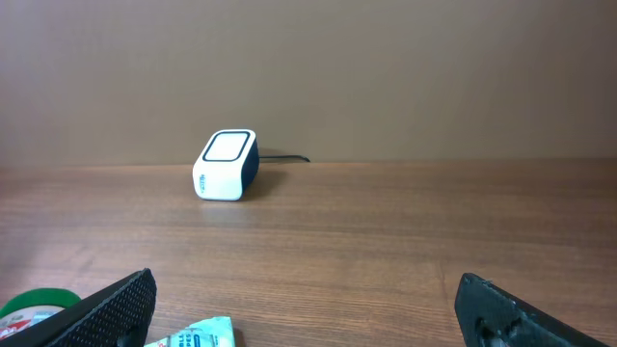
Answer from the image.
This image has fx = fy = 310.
1. The green ribbed lid - right of the hand or not?
No.
2. Tool tip moves 3 inches along its heading. Still short of the green ribbed lid afterwards?
Yes.
